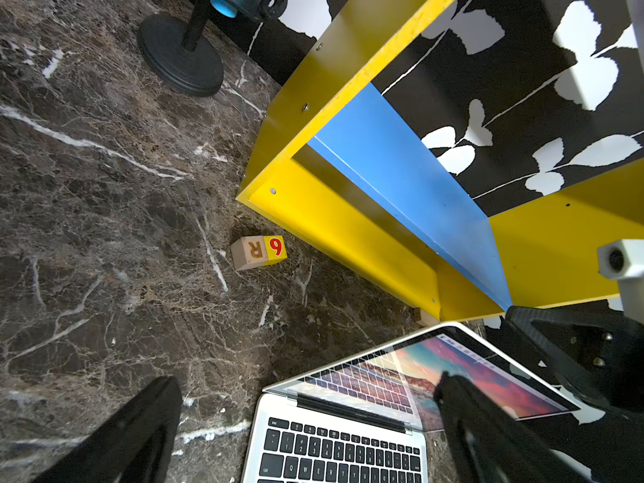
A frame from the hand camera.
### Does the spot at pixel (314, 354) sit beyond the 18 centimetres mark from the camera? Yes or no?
Yes

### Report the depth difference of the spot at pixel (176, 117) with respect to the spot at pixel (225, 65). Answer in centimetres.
-8.8

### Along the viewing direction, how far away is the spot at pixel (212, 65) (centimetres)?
37.0

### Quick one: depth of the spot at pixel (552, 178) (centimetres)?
64.9

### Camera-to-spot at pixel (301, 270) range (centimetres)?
38.2

